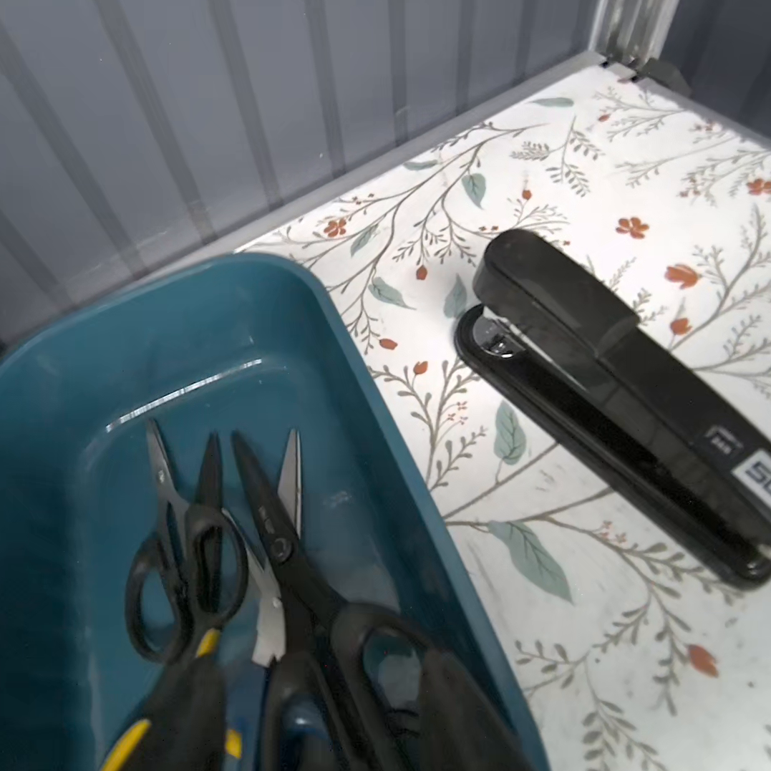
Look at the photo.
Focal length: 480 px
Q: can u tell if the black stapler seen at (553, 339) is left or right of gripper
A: Right
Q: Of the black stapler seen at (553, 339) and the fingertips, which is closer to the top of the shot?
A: The black stapler seen at (553, 339)
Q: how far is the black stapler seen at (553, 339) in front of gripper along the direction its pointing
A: Approx. 12.4 centimetres
